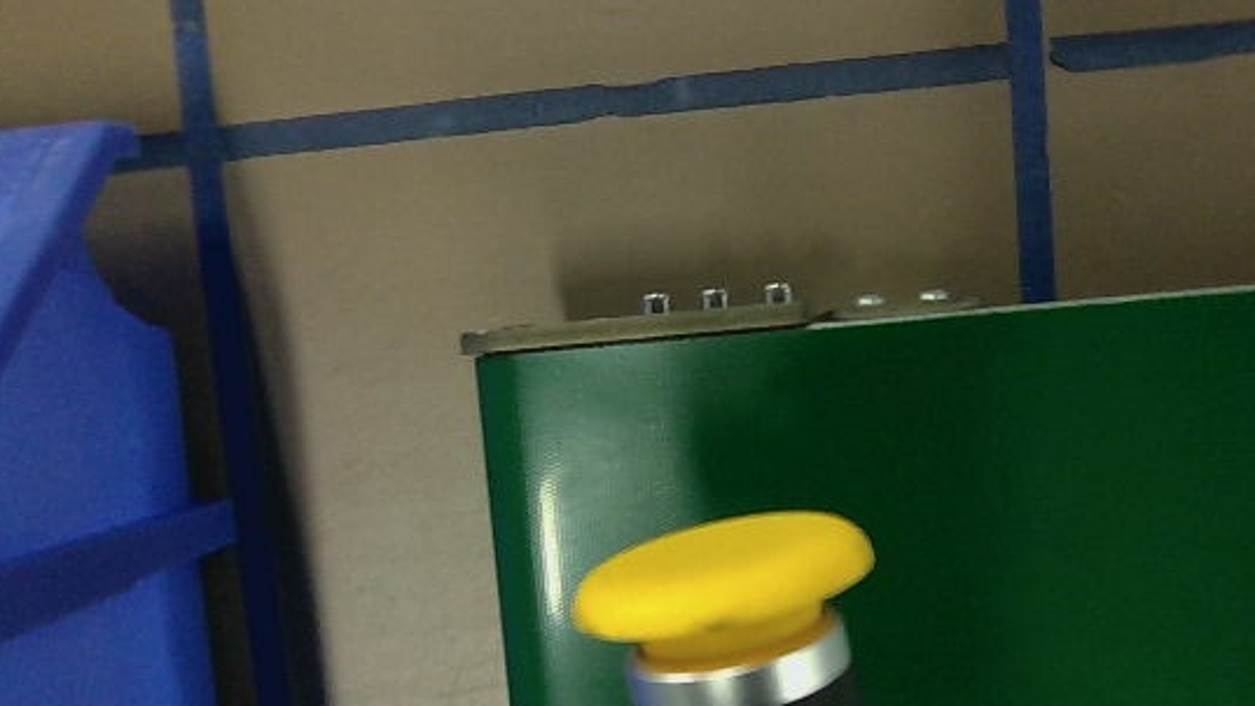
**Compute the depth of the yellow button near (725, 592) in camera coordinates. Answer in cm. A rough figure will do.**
14 centimeters.

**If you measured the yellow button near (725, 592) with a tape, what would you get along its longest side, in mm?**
close to 43 millimeters

